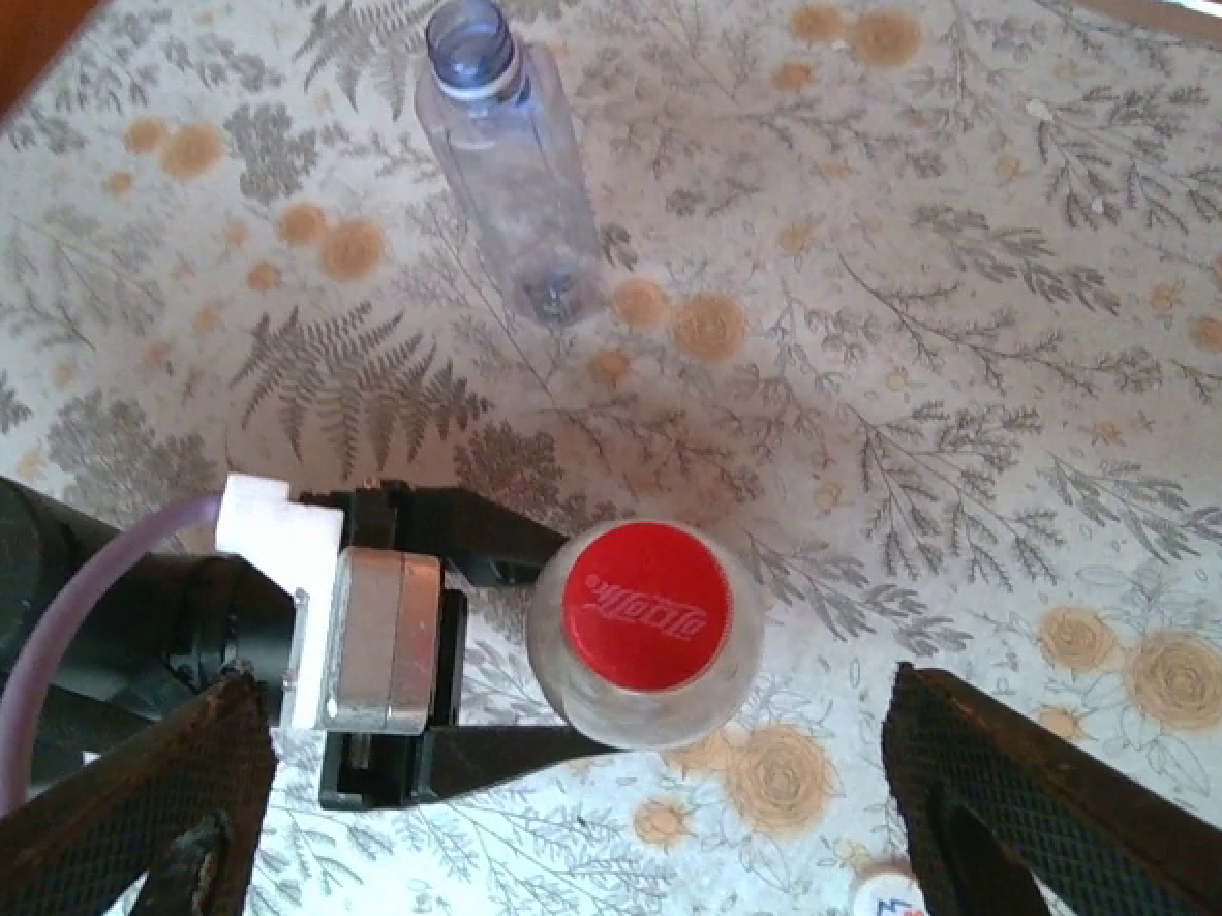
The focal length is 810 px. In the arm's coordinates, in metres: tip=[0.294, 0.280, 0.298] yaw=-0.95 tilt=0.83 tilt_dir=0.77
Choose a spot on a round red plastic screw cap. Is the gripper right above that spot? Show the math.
Round red plastic screw cap: pixel (644, 600)
Going straight down, the gripper lands at: (636, 722)
Offset right in the image: about 0.003 m
Offset up in the image: about 0.025 m
Image right, in the arm's axes = (cos(yaw), sin(yaw)) = (cos(-0.95), sin(-0.95)) = (0.582, -0.813)
Image up, in the arm's axes = (-sin(yaw), cos(yaw)) = (0.813, 0.582)
Move = offset right * image right + offset up * image up = 0.003 * (0.582, -0.813) + 0.025 * (0.813, 0.582) = (0.022, 0.012) m
Target = tip + move = (0.294, 0.280) + (0.022, 0.012) = (0.316, 0.292) m
Length of the move = sqrt(0.022^2 + 0.012^2) = 0.025 m
Lined up (within 0.02 m)? 0.025 >= 0.02, so no
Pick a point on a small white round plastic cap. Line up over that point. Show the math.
Small white round plastic cap: pixel (892, 900)
Going straight down, the gripper lands at: (636, 722)
Offset right in the image: about 0.082 m
Offset up in the image: about -0.067 m
Image right, in the arm's axes = (cos(yaw), sin(yaw)) = (cos(-0.95), sin(-0.95)) = (0.582, -0.813)
Image up, in the arm's axes = (-sin(yaw), cos(yaw)) = (0.813, 0.582)
Move = offset right * image right + offset up * image up = 0.082 * (0.582, -0.813) + (-0.067) * (0.813, 0.582) = (-0.007, -0.106) m
Target = tip + move = (0.294, 0.280) + (-0.007, -0.106) = (0.287, 0.174) m
Length of the move = sqrt((-0.007)^2 + (-0.106)^2) = 0.106 m
Lined up already (within 0.02 m)? 0.106 >= 0.02, so no
